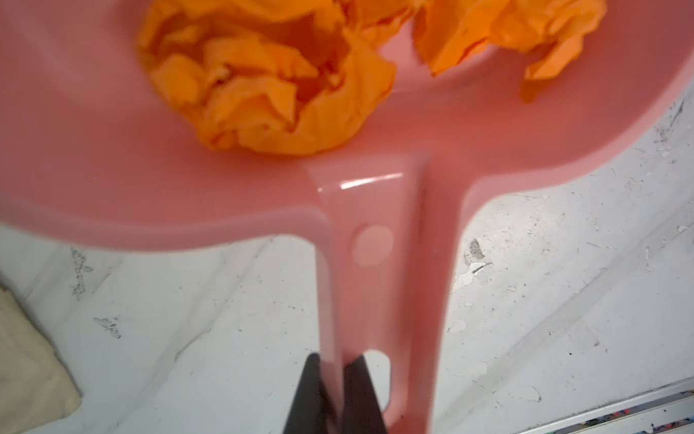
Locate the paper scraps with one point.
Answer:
(269, 36)

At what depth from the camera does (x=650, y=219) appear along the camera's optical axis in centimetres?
30.2

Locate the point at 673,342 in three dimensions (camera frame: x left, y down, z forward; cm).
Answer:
(-29.8, 10.5, 33.8)

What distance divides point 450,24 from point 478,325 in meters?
0.304

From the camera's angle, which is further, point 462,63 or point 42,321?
point 42,321

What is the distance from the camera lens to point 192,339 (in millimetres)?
332

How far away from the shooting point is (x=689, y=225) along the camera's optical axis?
30.5cm

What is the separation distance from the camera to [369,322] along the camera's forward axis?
80mm

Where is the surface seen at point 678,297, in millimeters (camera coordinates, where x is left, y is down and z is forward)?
(-293, 65, 324)

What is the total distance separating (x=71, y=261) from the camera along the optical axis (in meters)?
0.307

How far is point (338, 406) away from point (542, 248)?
28.4cm

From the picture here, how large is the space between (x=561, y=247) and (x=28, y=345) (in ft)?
1.584

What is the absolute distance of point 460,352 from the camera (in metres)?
0.339

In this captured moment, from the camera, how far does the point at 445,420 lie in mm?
361

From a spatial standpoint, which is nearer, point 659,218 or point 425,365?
point 425,365

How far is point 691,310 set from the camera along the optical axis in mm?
328

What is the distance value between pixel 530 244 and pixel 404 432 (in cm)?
26.1
